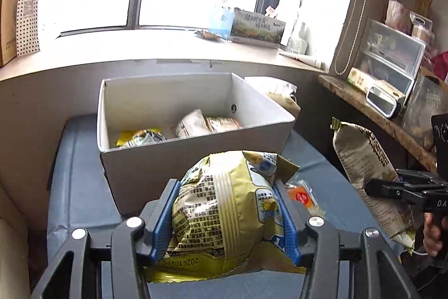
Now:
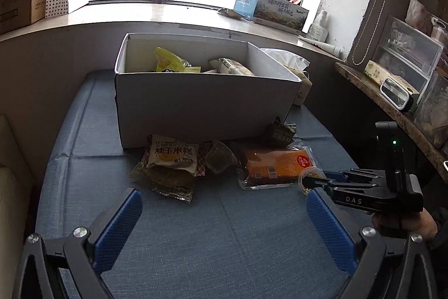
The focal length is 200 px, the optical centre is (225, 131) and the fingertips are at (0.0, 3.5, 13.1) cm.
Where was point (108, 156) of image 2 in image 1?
[107, 225]
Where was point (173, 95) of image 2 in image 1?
[165, 163]
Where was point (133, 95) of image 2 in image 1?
[123, 170]
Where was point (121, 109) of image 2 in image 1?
[113, 183]
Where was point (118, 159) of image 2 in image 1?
[117, 227]
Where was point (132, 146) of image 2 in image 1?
[129, 210]
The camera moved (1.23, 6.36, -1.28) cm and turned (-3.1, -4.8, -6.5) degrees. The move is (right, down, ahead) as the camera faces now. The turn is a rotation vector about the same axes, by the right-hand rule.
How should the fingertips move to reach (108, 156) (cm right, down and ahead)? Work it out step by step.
Match in image 1: (107, 225)
Lens distortion: too large to triangulate
Depth by eye ≈ 25.0 cm
Right of the camera ≈ -16.8 cm
Down from the camera ≈ 3.5 cm
Offset = (right, down, depth) - fingertips = (-16.8, 3.5, 25.0) - (0.0, 3.5, 13.1) = (-16.8, 0.0, 11.9) cm
Would the fingertips close on that exact spot? no
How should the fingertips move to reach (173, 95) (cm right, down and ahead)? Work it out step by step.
Match in image 1: (165, 163)
Lens distortion: small
Without the rotation = (165, 163) rotated by (3.1, 4.8, 6.5) degrees = (181, 146)
Shift in y = 146 - 95 = 51 px
Pixels from centre = 146 - 131 = 15 px
Depth = (focal length × move down - pixels from centre × move ahead) / shift = (200 × 6.36 - 15 × (-1.28)) / 51 = (1272 - (-19.2)) / 51 = 1291.2 / 51 = 25.3 cm
Right of the camera ≈ -6.8 cm
Down from the camera ≈ -4.7 cm
Offset = (right, down, depth) - fingertips = (-6.8, -4.7, 25.3) - (0.0, 3.5, 13.1) = (-6.8, -8.2, 12.2) cm
Would the fingertips close on that exact spot? no
